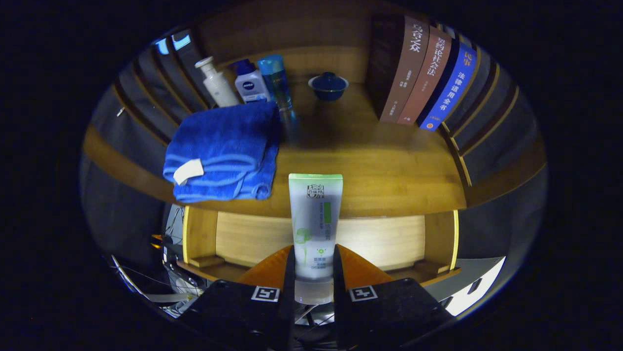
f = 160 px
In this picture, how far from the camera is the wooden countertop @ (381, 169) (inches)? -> 9.0
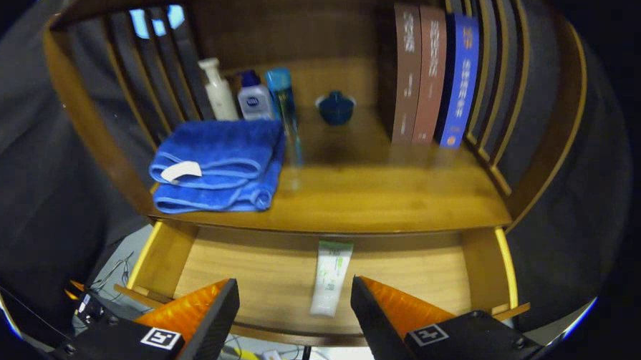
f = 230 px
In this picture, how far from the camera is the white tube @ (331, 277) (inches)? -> 12.1
